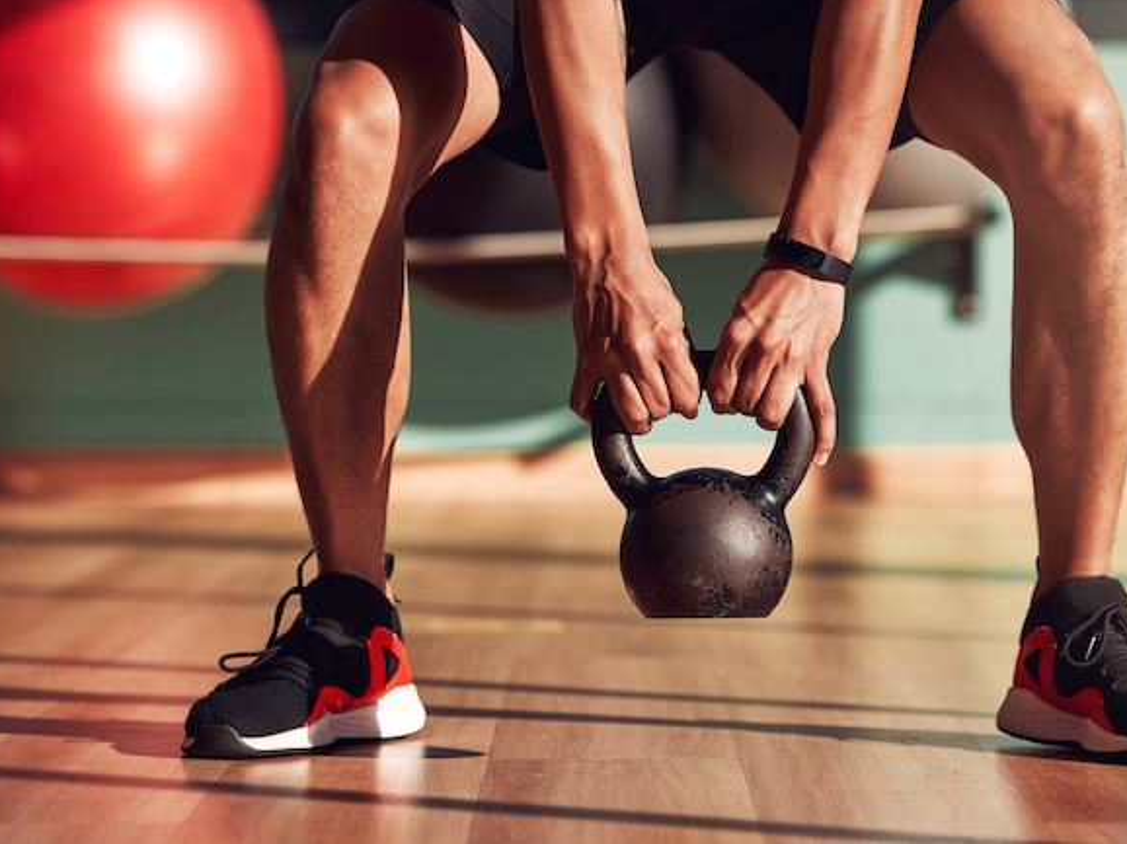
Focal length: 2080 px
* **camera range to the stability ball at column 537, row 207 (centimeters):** 344.4
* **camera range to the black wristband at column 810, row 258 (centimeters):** 188.9
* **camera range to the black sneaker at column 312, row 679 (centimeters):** 200.2
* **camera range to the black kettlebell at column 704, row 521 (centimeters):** 177.8
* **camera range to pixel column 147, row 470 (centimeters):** 419.9
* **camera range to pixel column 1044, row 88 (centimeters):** 199.5
